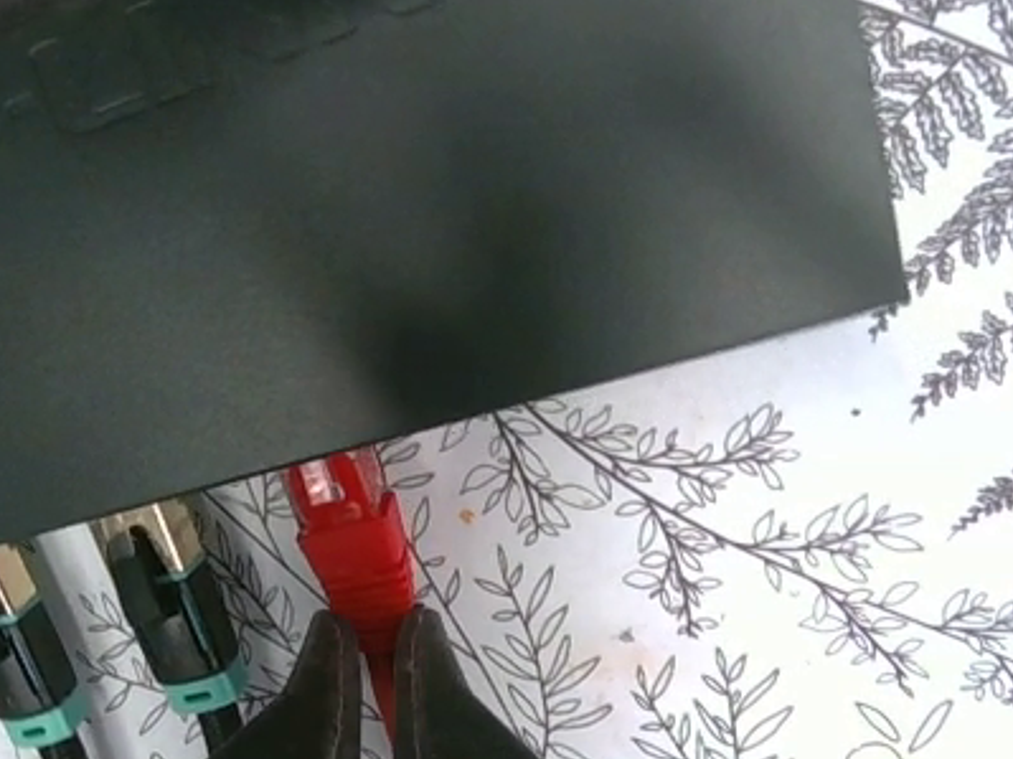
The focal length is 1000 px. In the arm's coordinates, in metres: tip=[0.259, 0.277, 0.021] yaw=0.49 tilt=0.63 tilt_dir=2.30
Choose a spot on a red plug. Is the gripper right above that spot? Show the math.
Red plug: at (354, 541)
Where the gripper would land: (389, 617)
Error right in the image ~ -0.003 m
Error up in the image ~ 0.016 m
Image right, in the arm's axes = (cos(yaw), sin(yaw)) = (cos(0.49), sin(0.49)) = (0.882, 0.471)
Image up, in the arm's axes = (-sin(yaw), cos(yaw)) = (-0.471, 0.882)
Move = error right * image right + error up * image up = -0.003 * (0.882, 0.471) + 0.016 * (-0.471, 0.882) = (-0.010, 0.013) m
Target = tip + move = (0.259, 0.277) + (-0.010, 0.013) = (0.249, 0.290) m
Length of the move = sqrt((-0.010)**2 + 0.013**2) = 0.016 m
Lined up (within 0.02 m)? 0.016 < 0.02, so yes
